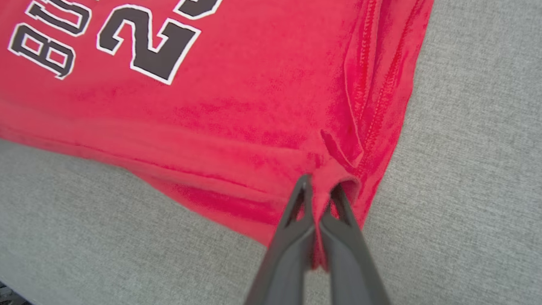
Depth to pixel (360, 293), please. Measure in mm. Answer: ~60 mm
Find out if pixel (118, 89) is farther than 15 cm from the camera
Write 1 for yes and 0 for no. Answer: 1
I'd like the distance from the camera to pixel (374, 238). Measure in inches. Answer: ~6.0 in
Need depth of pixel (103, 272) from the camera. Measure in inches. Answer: ~7.6 in
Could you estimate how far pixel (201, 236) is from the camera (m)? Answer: ~0.178 m
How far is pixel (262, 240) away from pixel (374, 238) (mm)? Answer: ~60 mm
